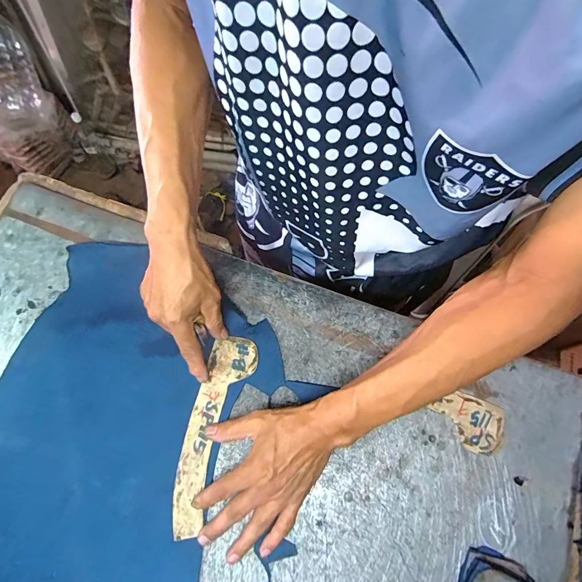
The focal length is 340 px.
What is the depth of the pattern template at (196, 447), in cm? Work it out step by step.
Edges: (242, 337), (173, 539)
True span ≈ 23.9 cm
Span in the image = √((242 - 173)² + (539 - 337)²) = 213 px
Distance = focal length · true span / span in the image = 340 · 23.9 / 213 = 38.2 cm
